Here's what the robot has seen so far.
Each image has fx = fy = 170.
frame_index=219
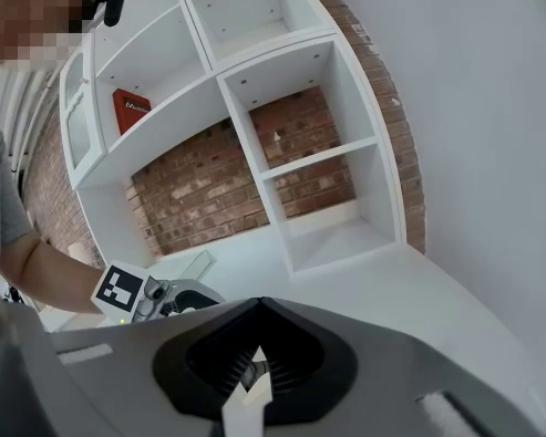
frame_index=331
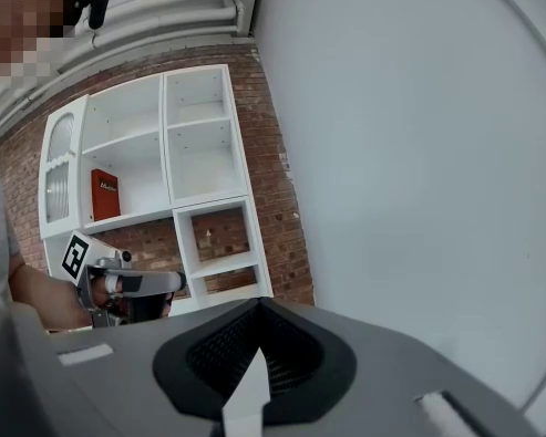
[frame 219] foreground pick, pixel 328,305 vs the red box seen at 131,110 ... pixel 328,305
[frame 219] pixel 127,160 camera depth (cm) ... 47.6
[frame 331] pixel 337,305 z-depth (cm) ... 75.0
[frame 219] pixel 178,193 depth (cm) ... 69.3
